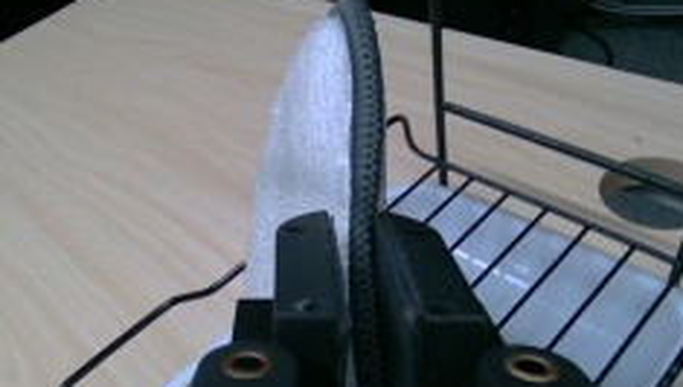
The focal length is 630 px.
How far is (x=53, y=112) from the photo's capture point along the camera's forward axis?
45.1cm

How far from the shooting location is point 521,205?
11.73 inches

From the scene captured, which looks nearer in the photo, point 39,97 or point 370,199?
point 370,199

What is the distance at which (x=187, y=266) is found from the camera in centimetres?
31.5

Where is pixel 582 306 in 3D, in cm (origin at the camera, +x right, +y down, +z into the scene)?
(8.8, 4.2, 23.7)

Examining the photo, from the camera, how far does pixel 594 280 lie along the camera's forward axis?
0.247 metres

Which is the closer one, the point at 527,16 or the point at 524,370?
the point at 524,370

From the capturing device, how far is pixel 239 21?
502mm

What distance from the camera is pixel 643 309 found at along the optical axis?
23.4 cm

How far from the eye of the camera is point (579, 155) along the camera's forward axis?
0.238 meters

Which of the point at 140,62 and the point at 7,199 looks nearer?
the point at 7,199

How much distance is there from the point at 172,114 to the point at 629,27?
1314mm

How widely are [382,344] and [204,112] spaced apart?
35.0 cm

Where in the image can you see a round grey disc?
(652, 190)

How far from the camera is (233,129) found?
1.295 ft

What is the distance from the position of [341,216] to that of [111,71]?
429 mm

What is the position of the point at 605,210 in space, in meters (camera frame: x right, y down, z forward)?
(0.120, 0.008, 0.299)

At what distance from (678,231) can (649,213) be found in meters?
0.014
